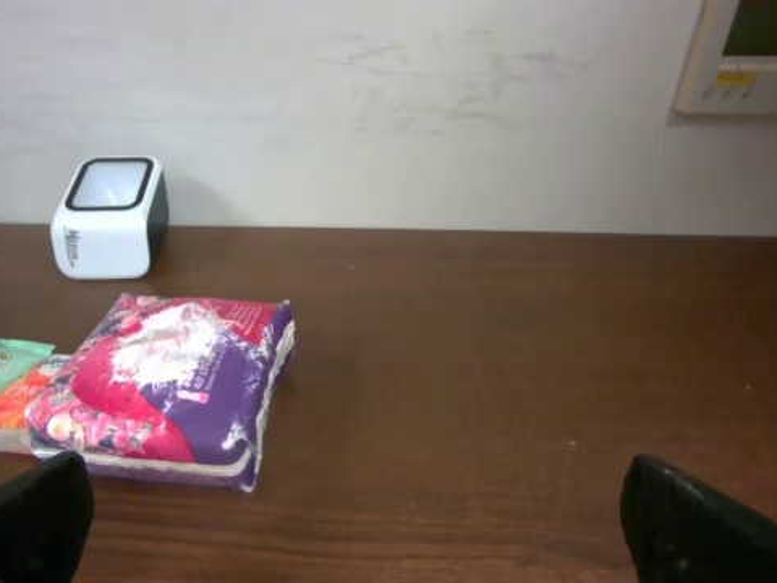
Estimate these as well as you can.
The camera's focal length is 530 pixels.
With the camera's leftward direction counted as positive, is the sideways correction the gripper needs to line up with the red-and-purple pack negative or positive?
positive
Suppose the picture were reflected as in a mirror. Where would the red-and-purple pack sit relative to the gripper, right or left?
right
